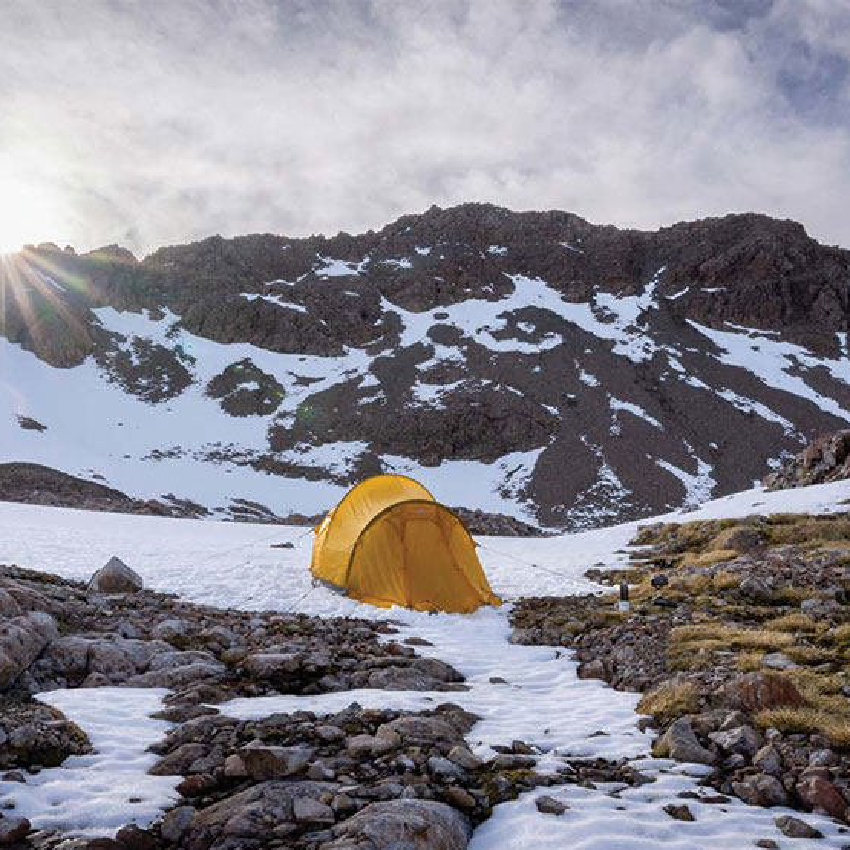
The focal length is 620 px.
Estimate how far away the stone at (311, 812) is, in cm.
402.7
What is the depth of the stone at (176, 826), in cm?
392.8
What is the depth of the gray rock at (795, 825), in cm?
401.2
